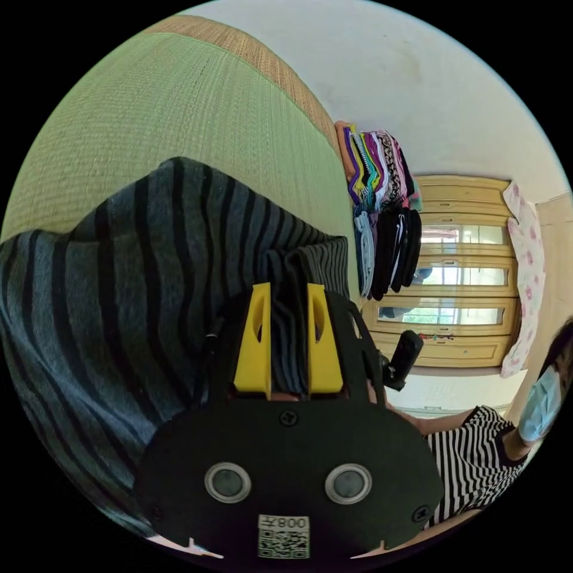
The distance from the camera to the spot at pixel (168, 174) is 0.083 m.
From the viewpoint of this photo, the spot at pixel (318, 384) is 0.063 m away.
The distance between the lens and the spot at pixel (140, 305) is 0.077 m.
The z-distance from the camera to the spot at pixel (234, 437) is 0.040 m.
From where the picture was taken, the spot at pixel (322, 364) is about 0.070 m away.
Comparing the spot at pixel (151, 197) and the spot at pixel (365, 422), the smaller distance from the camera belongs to the spot at pixel (365, 422).
